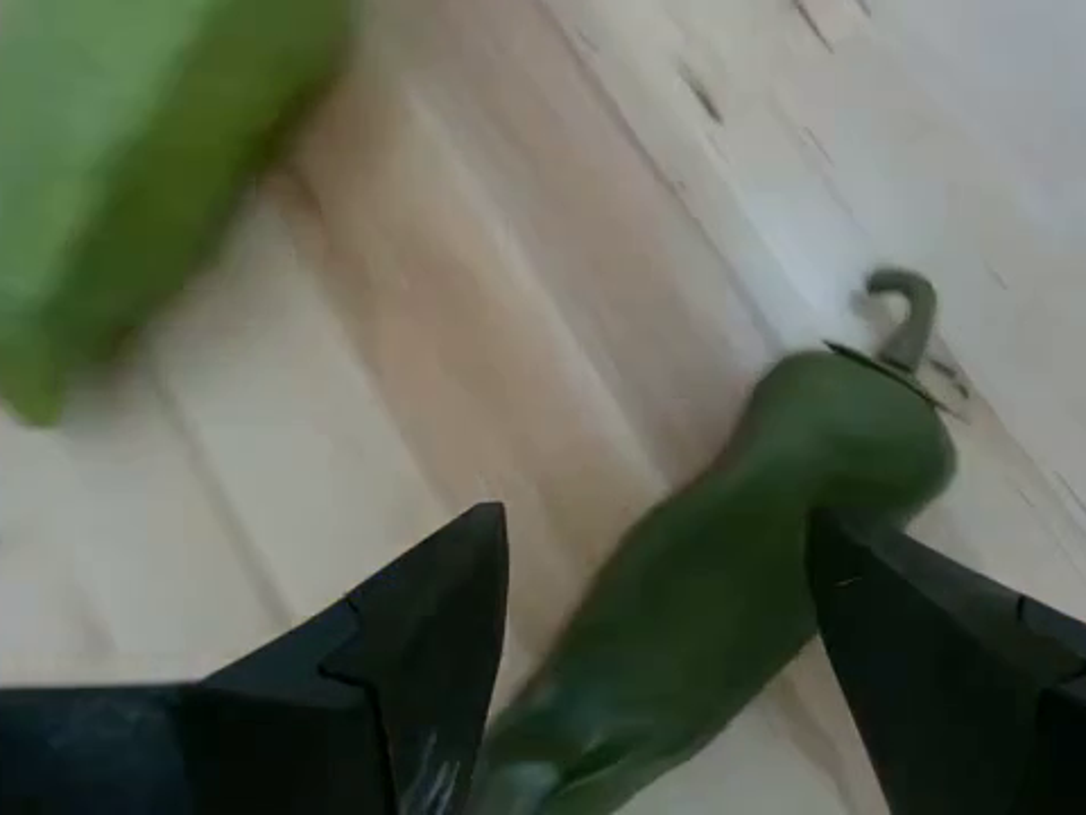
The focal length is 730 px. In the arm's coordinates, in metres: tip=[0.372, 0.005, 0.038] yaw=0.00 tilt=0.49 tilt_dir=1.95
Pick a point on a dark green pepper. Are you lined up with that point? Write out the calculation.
Dark green pepper: pixel (729, 576)
Spot straight below the gripper: (674, 529)
Offset right in the picture ≈ 0.009 m
Offset up in the picture ≈ -0.008 m
Picture right, in the arm's axes = (cos(yaw), sin(yaw)) = (cos(0.00), sin(0.00)) = (1.000, 0.000)
Picture up, in the arm's axes = (-sin(yaw), cos(yaw)) = (0.000, 1.000)
Move = offset right × picture right + offset up × picture up = 0.009 × (1.000, 0.000) + (-0.008) × (0.000, 1.000) = (0.009, -0.008) m
Target = tip + move = (0.372, 0.005) + (0.009, -0.008) = (0.381, -0.003) m
Length of the move = √(0.009² + (-0.008)²) = 0.012 m
Lined up (within 0.02 m)? 0.012 < 0.02, so yes
